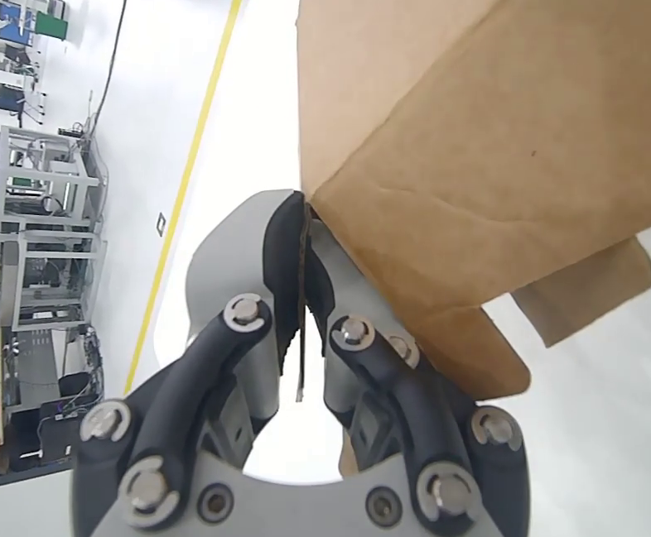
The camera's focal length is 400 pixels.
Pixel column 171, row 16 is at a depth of 2.29 m.
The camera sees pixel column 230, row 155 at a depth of 1.77 m.
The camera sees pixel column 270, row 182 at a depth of 1.54 m.
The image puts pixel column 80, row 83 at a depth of 4.41 m.
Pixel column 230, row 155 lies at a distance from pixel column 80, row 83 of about 4.08 m.
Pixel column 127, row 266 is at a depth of 2.91 m.
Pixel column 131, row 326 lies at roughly 2.84 m from the camera.
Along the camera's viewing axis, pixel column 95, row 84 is 3.83 m out.
